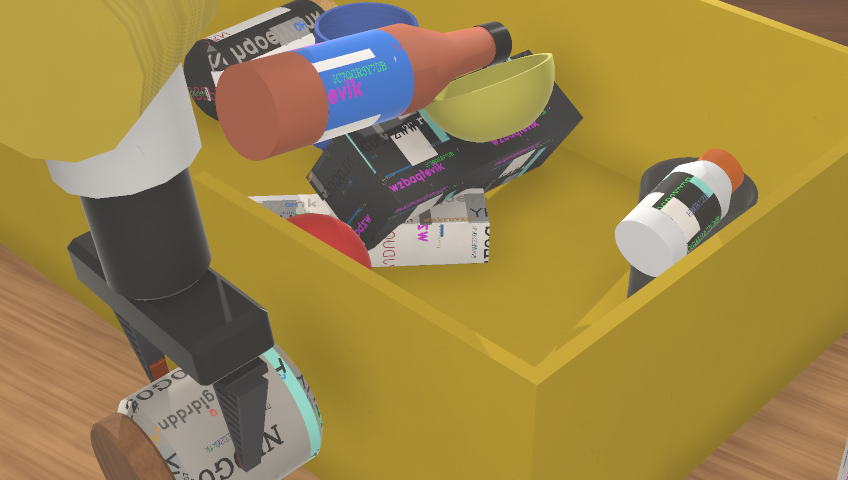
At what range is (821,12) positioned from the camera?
1546 mm

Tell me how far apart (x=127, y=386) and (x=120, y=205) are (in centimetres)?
31.2

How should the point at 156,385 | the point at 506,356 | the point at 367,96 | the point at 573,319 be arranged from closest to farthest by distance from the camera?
the point at 506,356 → the point at 156,385 → the point at 367,96 → the point at 573,319

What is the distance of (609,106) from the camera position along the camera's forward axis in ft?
3.443

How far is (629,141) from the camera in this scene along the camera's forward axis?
1050 mm

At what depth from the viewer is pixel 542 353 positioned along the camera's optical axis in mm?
892

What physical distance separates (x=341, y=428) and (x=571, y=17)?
0.425 meters

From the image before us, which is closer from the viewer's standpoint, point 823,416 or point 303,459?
point 303,459

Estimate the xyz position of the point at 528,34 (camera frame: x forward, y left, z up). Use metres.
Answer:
(1.078, -0.083, 0.164)

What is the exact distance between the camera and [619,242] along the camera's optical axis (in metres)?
0.823

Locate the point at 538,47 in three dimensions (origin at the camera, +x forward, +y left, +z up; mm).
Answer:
(1076, -91, 153)

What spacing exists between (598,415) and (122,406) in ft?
0.784

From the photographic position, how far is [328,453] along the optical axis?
0.781 metres

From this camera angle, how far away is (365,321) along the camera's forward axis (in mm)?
694

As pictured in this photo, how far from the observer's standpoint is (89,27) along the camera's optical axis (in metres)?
0.502

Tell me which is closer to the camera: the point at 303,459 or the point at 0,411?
the point at 303,459

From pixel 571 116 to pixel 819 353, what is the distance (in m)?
0.262
